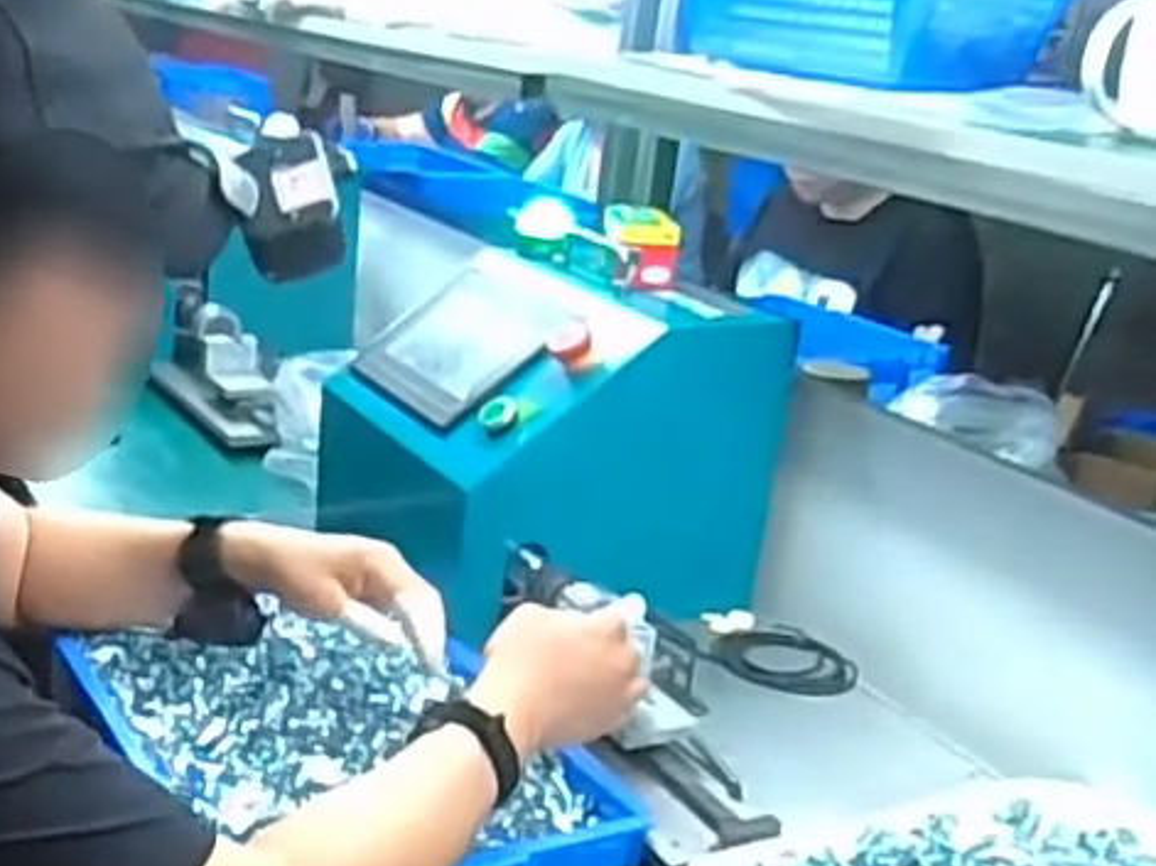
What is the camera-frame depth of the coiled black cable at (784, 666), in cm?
115.5
